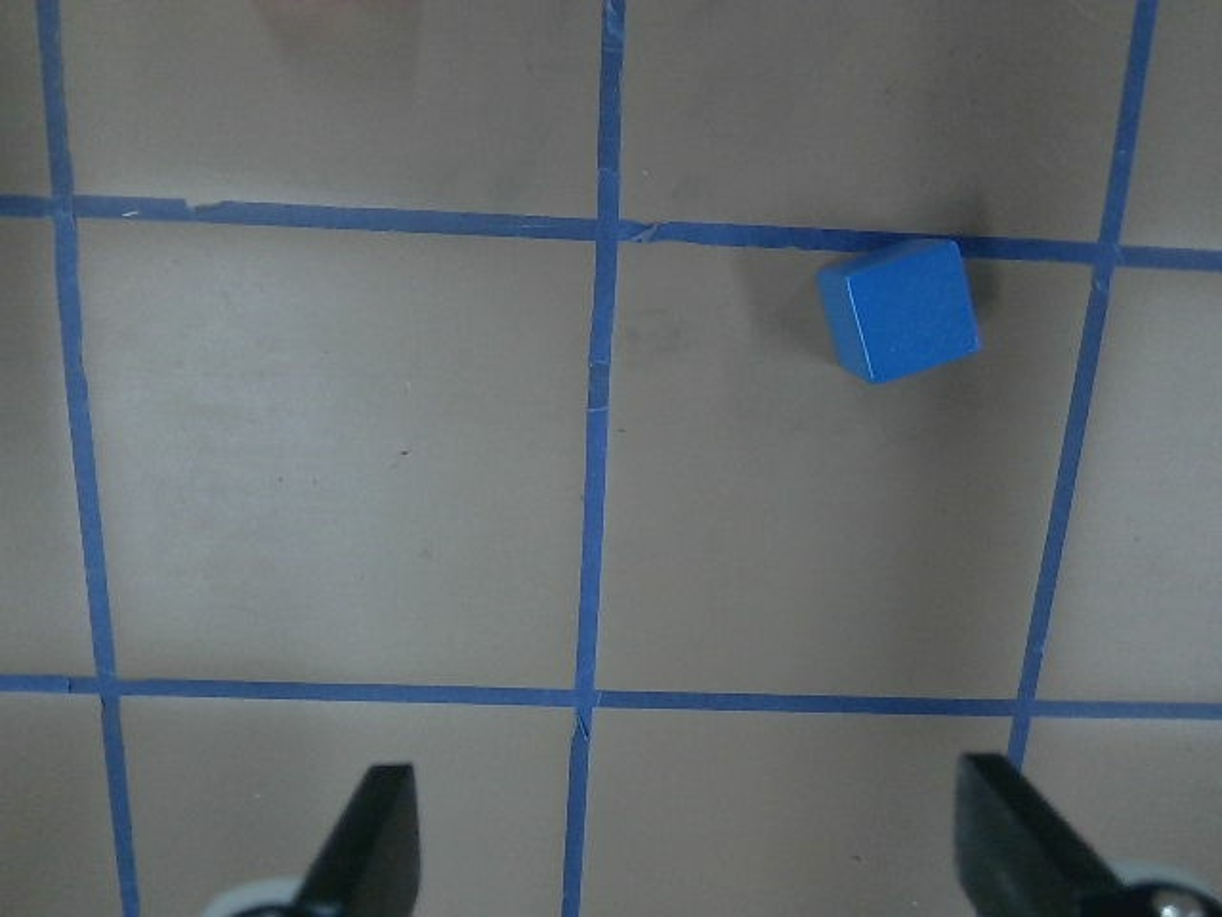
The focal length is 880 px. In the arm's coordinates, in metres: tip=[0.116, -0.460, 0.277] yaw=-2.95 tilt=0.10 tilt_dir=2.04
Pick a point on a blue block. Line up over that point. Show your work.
Blue block: at (898, 304)
Going straight down, the gripper lands at: (625, 469)
Offset right in the picture ≈ 0.114 m
Offset up in the picture ≈ 0.081 m
Picture right, in the arm's axes = (cos(yaw), sin(yaw)) = (cos(-2.95), sin(-2.95)) = (-0.982, -0.190)
Picture up, in the arm's axes = (-sin(yaw), cos(yaw)) = (0.190, -0.982)
Move = offset right × picture right + offset up × picture up = 0.114 × (-0.982, -0.190) + 0.081 × (0.190, -0.982) = (-0.097, -0.101) m
Goal = tip + move = (0.116, -0.460) + (-0.097, -0.101) = (0.019, -0.561) m
Length of the move = √((-0.097)² + (-0.101)²) = 0.140 m
Lined up to begin with (within 0.02 m)? 0.140 ≥ 0.02, so no
